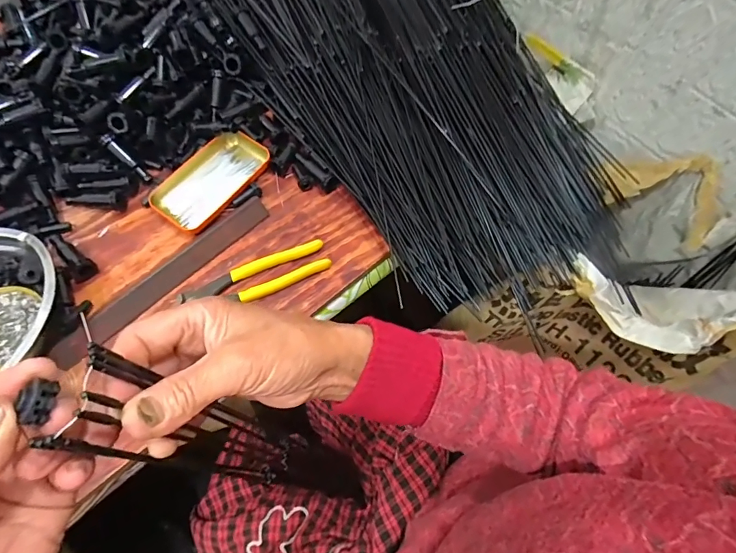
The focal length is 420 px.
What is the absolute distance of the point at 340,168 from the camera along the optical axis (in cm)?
51.8

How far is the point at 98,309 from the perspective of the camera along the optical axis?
1.484 feet

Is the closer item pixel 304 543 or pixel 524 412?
pixel 524 412

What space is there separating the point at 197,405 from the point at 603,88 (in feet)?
2.292

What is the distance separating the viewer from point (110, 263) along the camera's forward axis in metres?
0.488

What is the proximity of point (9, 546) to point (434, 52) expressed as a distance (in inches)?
24.15

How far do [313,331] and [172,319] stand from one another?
0.078 meters

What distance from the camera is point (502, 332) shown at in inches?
29.59

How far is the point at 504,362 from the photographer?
1.052 feet

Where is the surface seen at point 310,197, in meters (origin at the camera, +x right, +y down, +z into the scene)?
(-0.072, -0.099, 0.529)

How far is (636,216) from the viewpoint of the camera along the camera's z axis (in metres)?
0.709

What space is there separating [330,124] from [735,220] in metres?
0.584

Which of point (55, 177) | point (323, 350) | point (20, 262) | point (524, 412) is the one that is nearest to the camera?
point (323, 350)

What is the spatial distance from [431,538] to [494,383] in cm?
19.0

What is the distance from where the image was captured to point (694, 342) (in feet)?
1.571

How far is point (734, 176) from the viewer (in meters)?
0.578

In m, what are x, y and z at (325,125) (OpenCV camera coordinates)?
(-0.054, -0.190, 0.535)

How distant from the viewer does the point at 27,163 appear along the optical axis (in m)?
0.501

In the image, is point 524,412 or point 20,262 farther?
point 20,262

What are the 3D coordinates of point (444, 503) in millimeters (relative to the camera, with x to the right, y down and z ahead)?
(82, 241, 450)

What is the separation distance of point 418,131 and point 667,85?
13.84 inches

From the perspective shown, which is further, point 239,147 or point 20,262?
point 239,147

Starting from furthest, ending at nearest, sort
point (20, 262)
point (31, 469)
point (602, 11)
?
point (602, 11)
point (20, 262)
point (31, 469)
